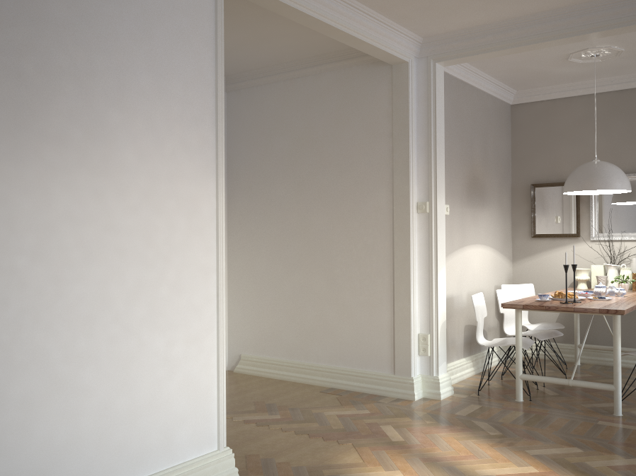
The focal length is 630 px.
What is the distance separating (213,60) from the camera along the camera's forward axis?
3.18 m

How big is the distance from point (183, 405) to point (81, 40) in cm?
170

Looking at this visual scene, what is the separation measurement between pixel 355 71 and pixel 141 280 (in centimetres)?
303

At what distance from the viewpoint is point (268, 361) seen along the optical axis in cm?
569

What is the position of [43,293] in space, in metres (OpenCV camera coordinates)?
(-1.06, 0.22, 2.44)

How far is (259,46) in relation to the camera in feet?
16.4

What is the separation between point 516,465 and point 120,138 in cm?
264

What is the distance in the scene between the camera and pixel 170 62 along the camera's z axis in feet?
9.71

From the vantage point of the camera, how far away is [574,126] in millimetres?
6297

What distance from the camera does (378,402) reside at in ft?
15.6

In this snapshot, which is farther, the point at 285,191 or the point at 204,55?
the point at 285,191

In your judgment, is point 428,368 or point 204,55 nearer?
point 204,55

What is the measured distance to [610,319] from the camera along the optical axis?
609cm

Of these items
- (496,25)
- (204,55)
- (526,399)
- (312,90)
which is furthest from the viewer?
(312,90)

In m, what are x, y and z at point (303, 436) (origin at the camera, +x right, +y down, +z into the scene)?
(-0.09, 1.25, 3.94)

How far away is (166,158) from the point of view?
293 centimetres

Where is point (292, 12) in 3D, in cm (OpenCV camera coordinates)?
(-16, -137, 379)

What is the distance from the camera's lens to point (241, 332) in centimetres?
591

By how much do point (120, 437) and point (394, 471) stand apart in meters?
1.44

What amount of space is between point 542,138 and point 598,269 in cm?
145

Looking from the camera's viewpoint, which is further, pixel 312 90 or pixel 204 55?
pixel 312 90

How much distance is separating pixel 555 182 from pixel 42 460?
5.43m

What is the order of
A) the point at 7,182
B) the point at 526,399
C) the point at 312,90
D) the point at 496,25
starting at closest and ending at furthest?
the point at 7,182, the point at 496,25, the point at 526,399, the point at 312,90
